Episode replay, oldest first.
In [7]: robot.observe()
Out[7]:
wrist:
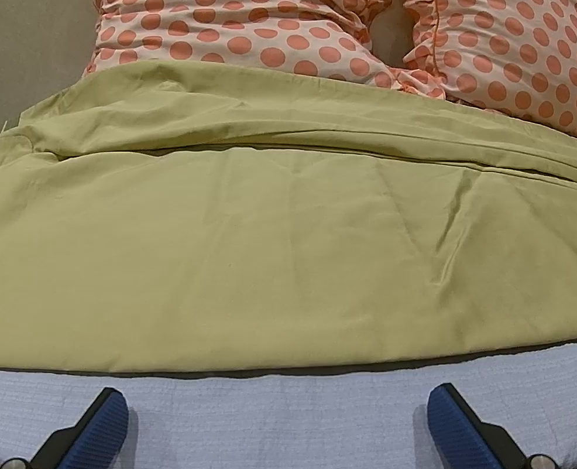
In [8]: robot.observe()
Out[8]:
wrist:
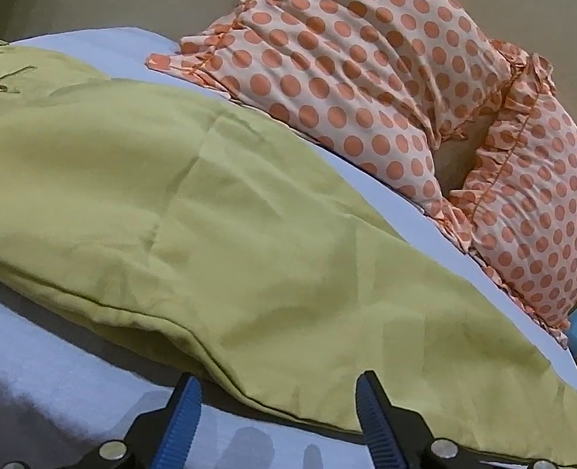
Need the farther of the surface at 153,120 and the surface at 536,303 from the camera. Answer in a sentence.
Between the surface at 153,120 and the surface at 536,303, the object deeper in the scene is the surface at 536,303.
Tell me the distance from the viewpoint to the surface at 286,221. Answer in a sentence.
The distance between the lens and the surface at 286,221 is 9.6 in.
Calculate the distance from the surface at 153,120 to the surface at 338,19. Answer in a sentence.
Taking depth into account, the surface at 153,120 and the surface at 338,19 are 15.4 in apart.
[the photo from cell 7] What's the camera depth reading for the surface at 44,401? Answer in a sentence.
The camera's distance to the surface at 44,401 comes out to 4.0 in.
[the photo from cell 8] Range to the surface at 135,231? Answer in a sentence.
The estimated depth of the surface at 135,231 from the camera is 6.0 in.
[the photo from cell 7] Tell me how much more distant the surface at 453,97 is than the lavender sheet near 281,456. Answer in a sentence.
The distance from the camera to the surface at 453,97 exceeds that to the lavender sheet near 281,456 by 13.5 in.
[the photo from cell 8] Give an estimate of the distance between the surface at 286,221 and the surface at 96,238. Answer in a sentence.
The surface at 96,238 lies at a distance from the surface at 286,221 of about 5.5 in.
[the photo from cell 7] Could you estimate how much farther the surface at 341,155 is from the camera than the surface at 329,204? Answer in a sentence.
The depth of the surface at 341,155 exceeds that of the surface at 329,204 by 2.3 in.
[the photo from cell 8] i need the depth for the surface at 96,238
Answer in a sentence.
The surface at 96,238 lies at roughly 5.0 in from the camera.
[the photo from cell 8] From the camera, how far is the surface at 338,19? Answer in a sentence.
Seen from the camera, the surface at 338,19 lies at a depth of 18.2 in.
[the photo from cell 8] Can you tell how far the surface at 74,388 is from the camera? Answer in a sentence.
In camera coordinates, the surface at 74,388 has a depth of 3.9 in.
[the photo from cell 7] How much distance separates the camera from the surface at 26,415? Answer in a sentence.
The camera is separated from the surface at 26,415 by 3.8 in.
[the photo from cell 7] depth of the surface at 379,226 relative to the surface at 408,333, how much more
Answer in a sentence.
Depth-wise, the surface at 379,226 exceeds the surface at 408,333 by 2.3 in.
